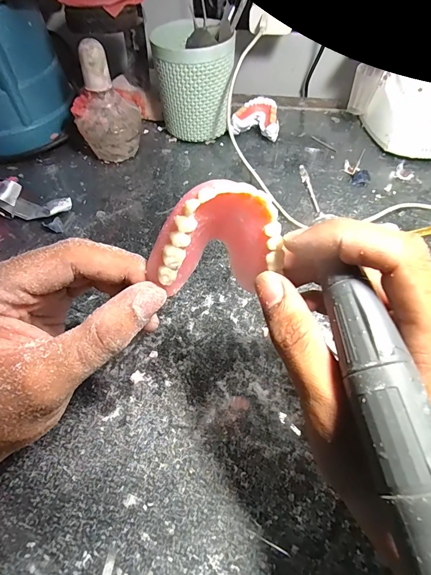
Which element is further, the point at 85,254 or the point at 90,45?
the point at 90,45

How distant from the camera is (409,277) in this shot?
123mm

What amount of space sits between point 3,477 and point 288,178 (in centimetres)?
38.0

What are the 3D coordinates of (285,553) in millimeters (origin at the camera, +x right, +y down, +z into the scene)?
(40, 152, 193)

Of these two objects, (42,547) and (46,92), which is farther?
(46,92)

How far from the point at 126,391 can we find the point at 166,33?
38.9 cm

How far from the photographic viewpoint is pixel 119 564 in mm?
192

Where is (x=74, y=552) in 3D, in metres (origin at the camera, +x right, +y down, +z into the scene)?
(-0.082, 0.153, 0.196)

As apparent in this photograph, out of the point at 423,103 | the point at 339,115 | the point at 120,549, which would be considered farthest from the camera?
the point at 339,115

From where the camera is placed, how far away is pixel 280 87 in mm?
526

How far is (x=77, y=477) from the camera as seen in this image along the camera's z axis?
0.219m

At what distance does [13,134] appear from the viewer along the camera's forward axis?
0.412 meters

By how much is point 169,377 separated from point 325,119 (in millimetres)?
419

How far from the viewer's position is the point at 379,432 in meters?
0.114

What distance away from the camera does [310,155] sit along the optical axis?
0.421 m

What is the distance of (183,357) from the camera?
267mm

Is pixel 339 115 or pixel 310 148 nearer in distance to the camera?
pixel 310 148

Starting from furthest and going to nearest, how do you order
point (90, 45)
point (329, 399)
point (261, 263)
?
1. point (90, 45)
2. point (261, 263)
3. point (329, 399)

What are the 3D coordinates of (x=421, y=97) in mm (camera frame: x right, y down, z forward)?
(230, -211, 378)

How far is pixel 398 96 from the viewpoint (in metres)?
0.390

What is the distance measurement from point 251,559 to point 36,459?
0.149 meters

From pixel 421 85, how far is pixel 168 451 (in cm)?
44.9

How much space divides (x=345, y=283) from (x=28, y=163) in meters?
0.436
